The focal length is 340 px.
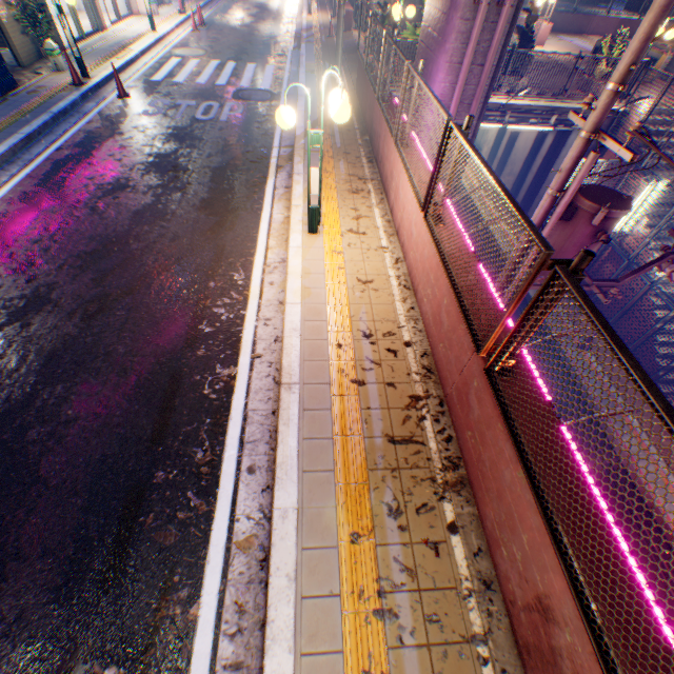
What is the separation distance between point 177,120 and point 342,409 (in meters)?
10.1

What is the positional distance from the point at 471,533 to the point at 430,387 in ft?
5.21

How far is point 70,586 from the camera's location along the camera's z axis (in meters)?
2.90

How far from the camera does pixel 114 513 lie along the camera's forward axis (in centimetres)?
327

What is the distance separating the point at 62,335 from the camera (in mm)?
4566

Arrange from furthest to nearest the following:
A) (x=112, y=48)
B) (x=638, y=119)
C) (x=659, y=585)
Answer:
(x=112, y=48)
(x=638, y=119)
(x=659, y=585)

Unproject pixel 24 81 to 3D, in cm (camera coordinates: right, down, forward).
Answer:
(-947, -774, 1022)

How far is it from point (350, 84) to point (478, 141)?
652 inches

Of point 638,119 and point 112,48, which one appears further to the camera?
point 112,48

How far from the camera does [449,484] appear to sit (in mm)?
3441

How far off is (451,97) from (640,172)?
849 cm

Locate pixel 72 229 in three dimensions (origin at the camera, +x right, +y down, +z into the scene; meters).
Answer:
(-4.77, -1.94, 6.07)

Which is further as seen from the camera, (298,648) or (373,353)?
(373,353)

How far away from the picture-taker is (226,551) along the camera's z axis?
3.13 m

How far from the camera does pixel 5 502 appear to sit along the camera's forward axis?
3.26 meters

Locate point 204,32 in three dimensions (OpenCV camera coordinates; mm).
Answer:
(-6753, -15578, 17219)

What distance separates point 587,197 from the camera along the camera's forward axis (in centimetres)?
533

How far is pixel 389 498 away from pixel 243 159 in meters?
8.27

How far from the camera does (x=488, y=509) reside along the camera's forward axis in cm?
307

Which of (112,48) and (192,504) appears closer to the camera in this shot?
(192,504)

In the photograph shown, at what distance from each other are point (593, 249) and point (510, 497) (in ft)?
16.4

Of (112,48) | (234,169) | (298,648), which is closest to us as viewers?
(298,648)

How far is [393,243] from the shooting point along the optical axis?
6.06 m
